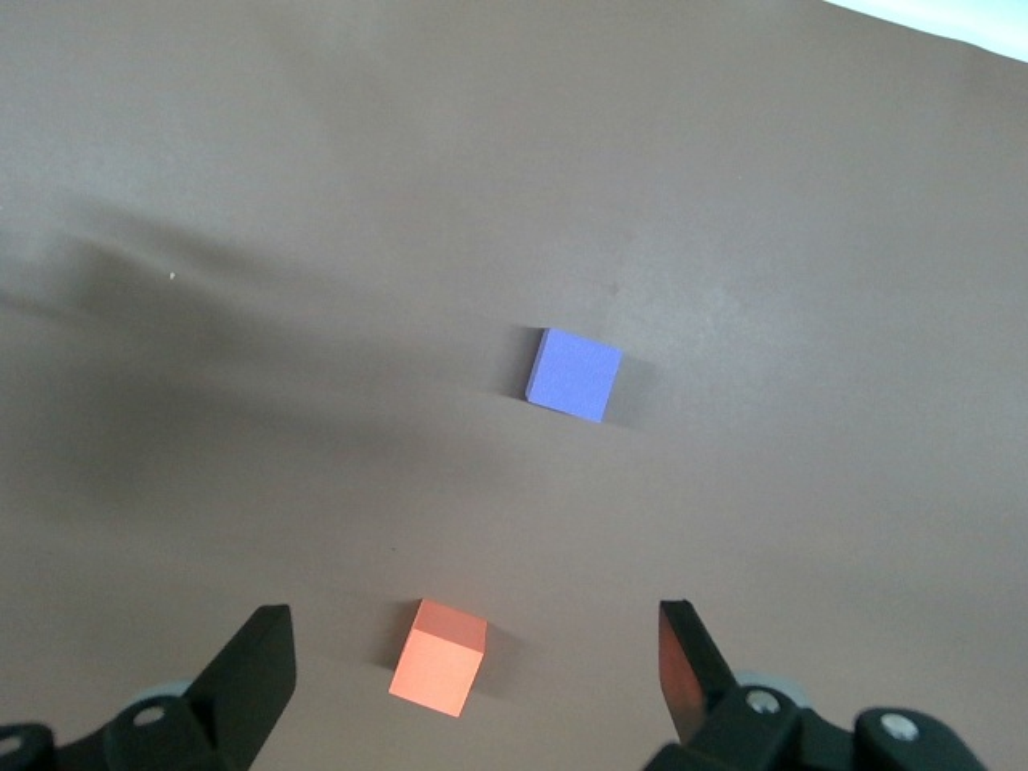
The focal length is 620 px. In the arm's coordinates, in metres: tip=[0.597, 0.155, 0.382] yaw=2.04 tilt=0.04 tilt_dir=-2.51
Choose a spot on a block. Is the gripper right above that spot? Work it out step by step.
Block: at (444, 649)
Spot straight below the gripper: (504, 421)
Error right in the picture ≈ -0.051 m
Error up in the picture ≈ -0.180 m
Picture right, in the arm's axes = (cos(yaw), sin(yaw)) = (cos(2.04), sin(2.04)) = (-0.452, 0.892)
Picture up, in the arm's axes = (-sin(yaw), cos(yaw)) = (-0.892, -0.452)
Move = error right × picture right + error up × picture up = -0.051 × (-0.452, 0.892) + (-0.180) × (-0.892, -0.452) = (0.184, 0.036) m
New position = tip + move = (0.597, 0.155) + (0.184, 0.036) = (0.781, 0.191) m
Distance to move = √(0.184² + 0.036²) = 0.187 m
Lined up (within 0.02 m)? 0.187 ≥ 0.02, so no
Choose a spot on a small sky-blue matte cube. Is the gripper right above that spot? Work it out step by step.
Small sky-blue matte cube: at (575, 368)
Spot straight below the gripper: (504, 421)
Error right in the picture ≈ 0.057 m
Error up in the picture ≈ 0.048 m
Picture right, in the arm's axes = (cos(yaw), sin(yaw)) = (cos(2.04), sin(2.04)) = (-0.452, 0.892)
Picture up, in the arm's axes = (-sin(yaw), cos(yaw)) = (-0.892, -0.452)
Move = error right × picture right + error up × picture up = 0.057 × (-0.452, 0.892) + 0.048 × (-0.892, -0.452) = (-0.069, 0.029) m
New position = tip + move = (0.597, 0.155) + (-0.069, 0.029) = (0.528, 0.184) m
Distance to move = √((-0.069)² + 0.029²) = 0.075 m
Lined up (within 0.02 m)? 0.075 ≥ 0.02, so no
